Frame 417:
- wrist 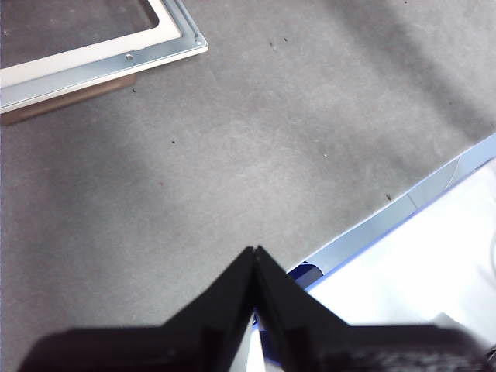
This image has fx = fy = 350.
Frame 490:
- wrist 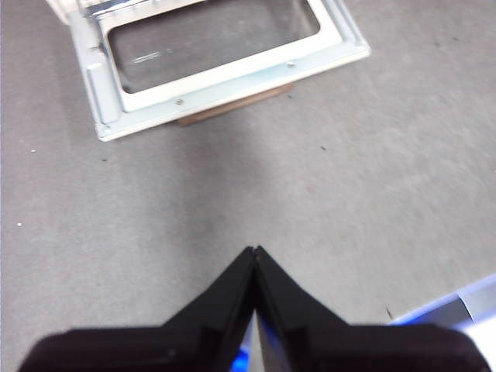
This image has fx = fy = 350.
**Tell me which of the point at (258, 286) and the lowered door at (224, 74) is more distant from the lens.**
lowered door at (224, 74)

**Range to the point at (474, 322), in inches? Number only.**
13.0

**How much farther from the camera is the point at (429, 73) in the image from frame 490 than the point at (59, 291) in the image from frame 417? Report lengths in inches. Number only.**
3.9

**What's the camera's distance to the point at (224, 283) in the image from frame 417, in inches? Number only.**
3.9

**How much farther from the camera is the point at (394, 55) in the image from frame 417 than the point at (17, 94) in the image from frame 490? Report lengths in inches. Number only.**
4.8

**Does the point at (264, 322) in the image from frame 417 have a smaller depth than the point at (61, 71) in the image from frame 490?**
yep

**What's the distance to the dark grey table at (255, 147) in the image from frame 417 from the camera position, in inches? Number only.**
16.2

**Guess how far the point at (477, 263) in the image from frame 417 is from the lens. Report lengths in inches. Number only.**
17.9

